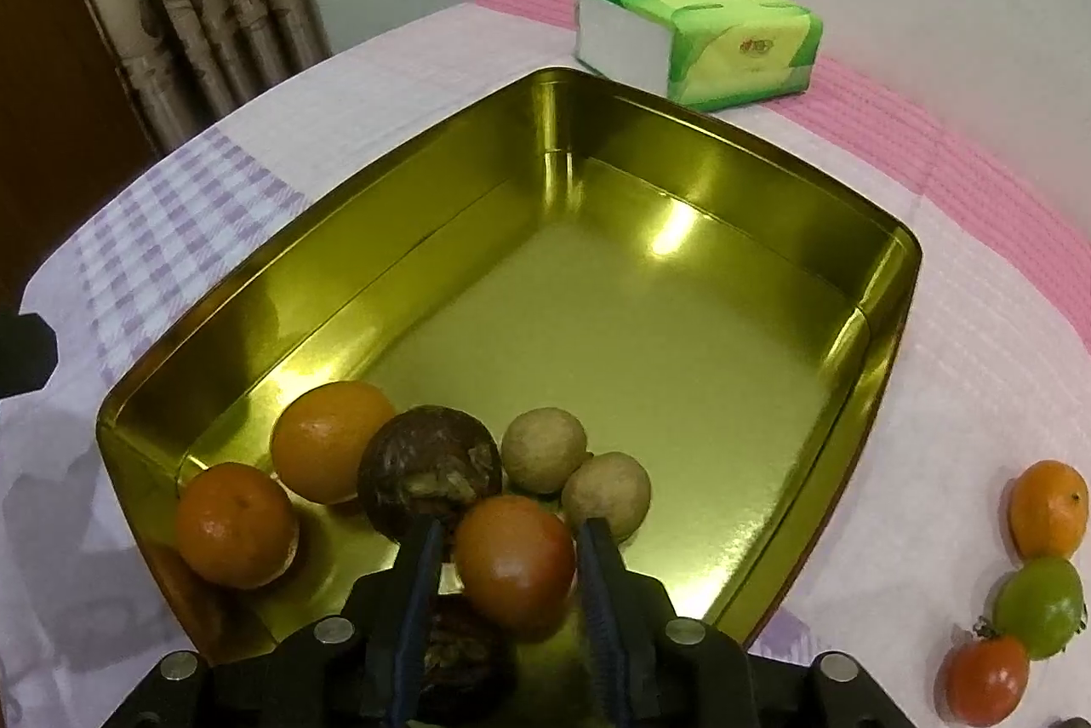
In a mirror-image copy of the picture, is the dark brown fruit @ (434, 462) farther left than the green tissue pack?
No.
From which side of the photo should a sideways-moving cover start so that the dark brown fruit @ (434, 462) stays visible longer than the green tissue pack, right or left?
Right.
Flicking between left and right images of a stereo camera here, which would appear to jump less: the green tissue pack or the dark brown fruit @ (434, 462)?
The green tissue pack.
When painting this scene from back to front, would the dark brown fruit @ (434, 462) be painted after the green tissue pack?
Yes.
